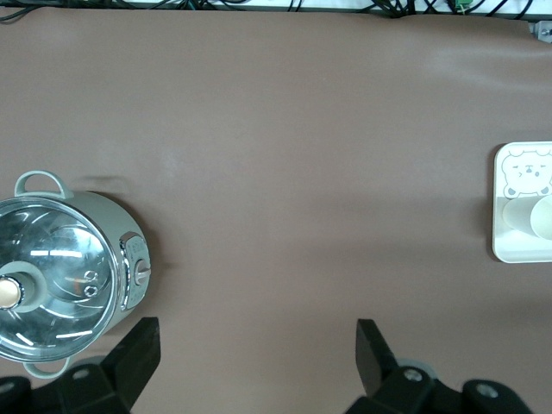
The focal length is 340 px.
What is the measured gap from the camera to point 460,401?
0.099 meters

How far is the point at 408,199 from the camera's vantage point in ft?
1.999

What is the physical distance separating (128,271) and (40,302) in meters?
0.116

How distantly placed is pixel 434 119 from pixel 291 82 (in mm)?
265

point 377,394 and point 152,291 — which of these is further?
point 152,291

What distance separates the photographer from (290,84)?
59.1cm

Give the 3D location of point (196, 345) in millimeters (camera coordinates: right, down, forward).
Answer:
(-154, 252, 623)

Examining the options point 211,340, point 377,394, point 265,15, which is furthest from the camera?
point 211,340

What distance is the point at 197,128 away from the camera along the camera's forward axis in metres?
0.593

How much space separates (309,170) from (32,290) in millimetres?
450

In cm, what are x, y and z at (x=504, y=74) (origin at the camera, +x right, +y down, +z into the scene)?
(40.7, -24.5, 59.5)

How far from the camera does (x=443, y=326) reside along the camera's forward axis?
628 millimetres

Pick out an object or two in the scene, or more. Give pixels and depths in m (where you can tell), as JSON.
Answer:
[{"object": "tray", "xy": [517, 250], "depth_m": 0.611}, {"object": "glass lid", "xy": [60, 276]}]

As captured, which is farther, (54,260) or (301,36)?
(301,36)

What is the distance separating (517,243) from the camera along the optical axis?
611 millimetres

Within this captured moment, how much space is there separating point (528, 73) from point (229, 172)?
56.4 cm

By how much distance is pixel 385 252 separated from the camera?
616mm

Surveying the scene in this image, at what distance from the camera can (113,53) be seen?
580mm
